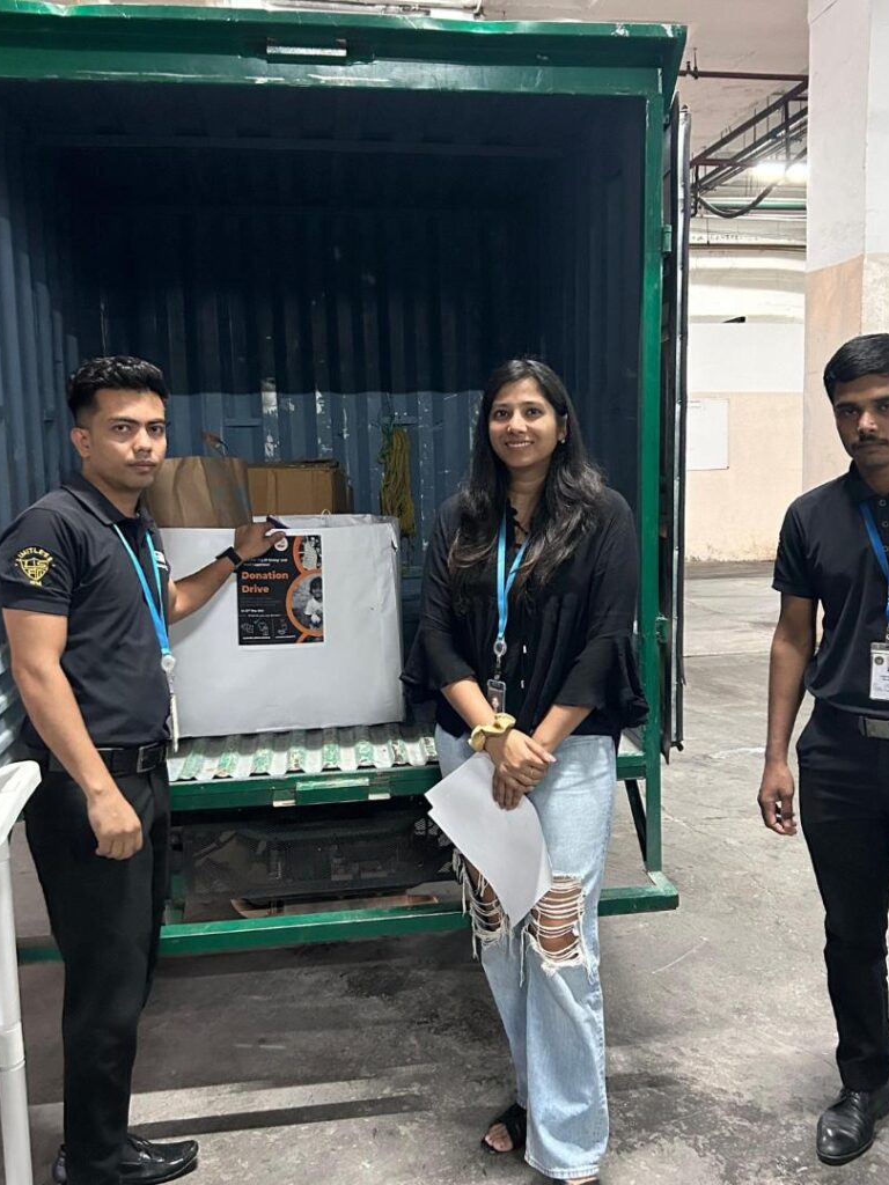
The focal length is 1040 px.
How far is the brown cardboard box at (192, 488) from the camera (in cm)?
277.7
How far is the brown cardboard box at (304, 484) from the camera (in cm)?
342.2
